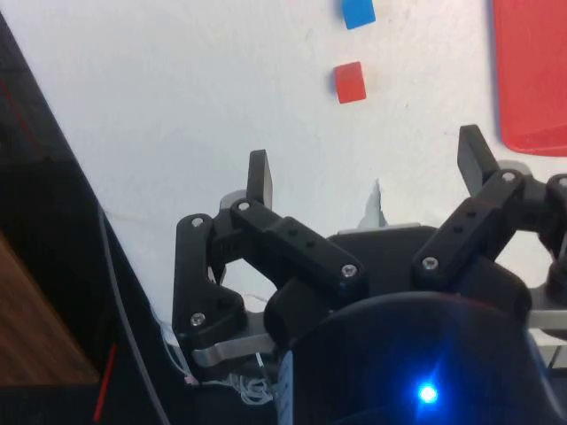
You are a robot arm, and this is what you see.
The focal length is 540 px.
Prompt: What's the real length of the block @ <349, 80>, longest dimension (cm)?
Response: 4.0 centimetres

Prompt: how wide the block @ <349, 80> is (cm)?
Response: 2.8 centimetres

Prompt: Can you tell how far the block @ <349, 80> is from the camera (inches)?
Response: 22.1 inches

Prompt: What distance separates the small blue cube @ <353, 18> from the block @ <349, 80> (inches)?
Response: 2.7 inches

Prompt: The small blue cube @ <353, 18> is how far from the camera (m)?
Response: 0.508 metres

